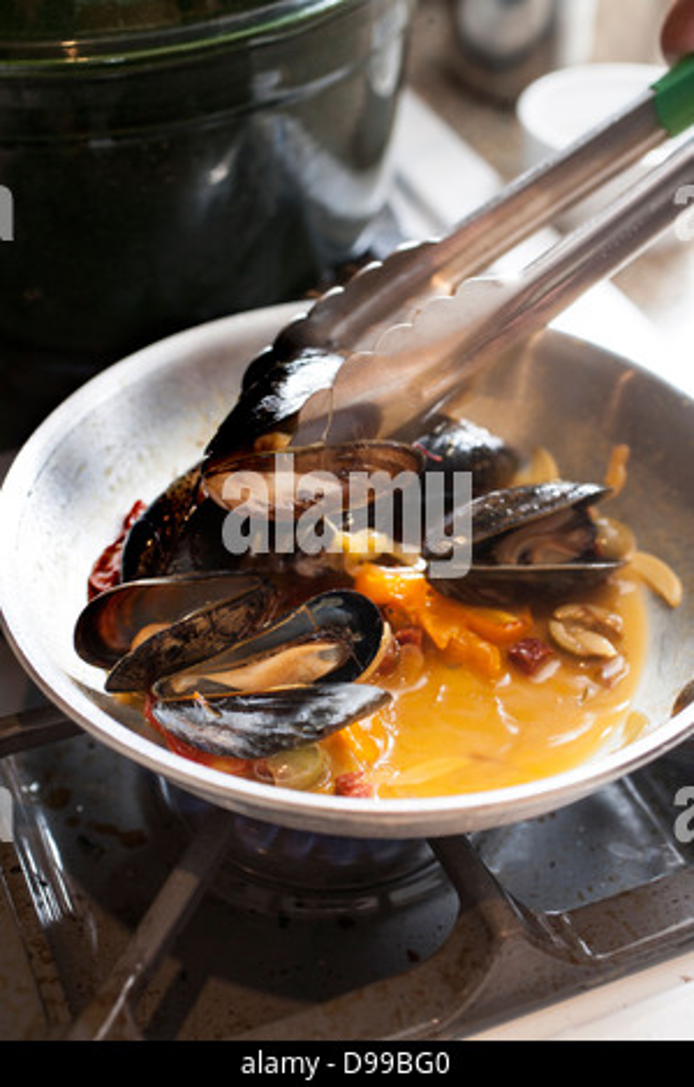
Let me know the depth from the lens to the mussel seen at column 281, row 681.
Looks like 524 mm.

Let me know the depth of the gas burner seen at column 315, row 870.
Looks like 539 mm.

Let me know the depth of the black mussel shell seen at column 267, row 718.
Looks like 506 mm.

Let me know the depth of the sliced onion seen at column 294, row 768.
Looks like 513 mm.

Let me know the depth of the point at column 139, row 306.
Looks like 647 mm.

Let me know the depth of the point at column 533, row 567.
Looks like 558 mm.

